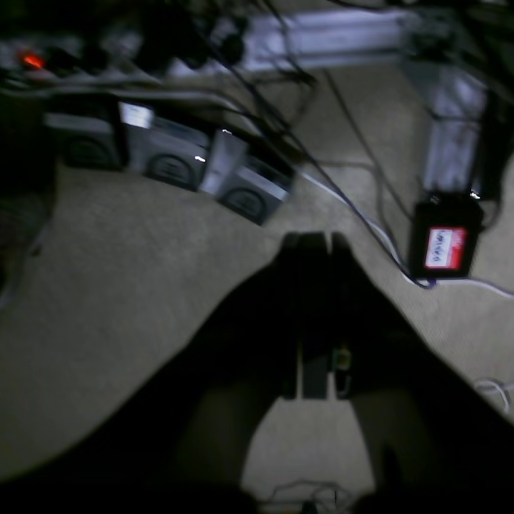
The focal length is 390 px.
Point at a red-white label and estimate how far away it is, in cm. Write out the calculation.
Location: (445, 243)
Endpoints: (426, 245), (464, 250)
Apparent size = sqrt((464 - 426)^2 + (250 - 245)^2) = 38 px
Real size: about 6.0 cm
Distance from the camera = focal length * real size / apparent size = 390 * 6.0 / 38 = 61.6 cm
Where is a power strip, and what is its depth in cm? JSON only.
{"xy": [81, 64], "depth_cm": 45.9}
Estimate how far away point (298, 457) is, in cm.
100.2
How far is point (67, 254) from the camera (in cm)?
72.0
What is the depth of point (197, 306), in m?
0.787
